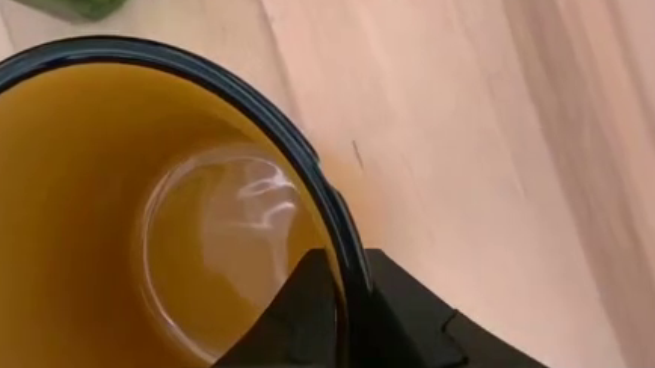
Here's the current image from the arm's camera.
Which of the spot at pixel (353, 294) and the spot at pixel (488, 252) is the camera farther from?
(A) the spot at pixel (488, 252) (B) the spot at pixel (353, 294)
Answer: (A) the spot at pixel (488, 252)
What's the distance from my viewpoint to the spot at pixel (441, 86)?
(A) 0.258 m (B) 0.134 m
Answer: (A) 0.258 m
Straight-line distance, the spot at pixel (441, 86) to the spot at pixel (488, 252)?
(A) 0.146 m (B) 0.090 m (C) 0.055 m
Answer: (B) 0.090 m
Does the spot at pixel (559, 275) lie farther from the camera than the spot at pixel (14, 353)?
(A) Yes (B) No
Answer: (A) Yes
How far does the spot at pixel (544, 139) lie from the point of view of this shot?
(A) 1.758 m (B) 0.256 m (C) 0.486 m (D) 0.925 m
Answer: (B) 0.256 m
Please report the distance between the lens and the spot at pixel (551, 162).
(A) 0.256 m (B) 0.505 m (C) 0.130 m (D) 0.066 m
Answer: (A) 0.256 m
The spot at pixel (551, 162) and the spot at pixel (559, 275): distance?
(A) 0.058 m (B) 0.021 m (C) 0.035 m
Answer: (A) 0.058 m
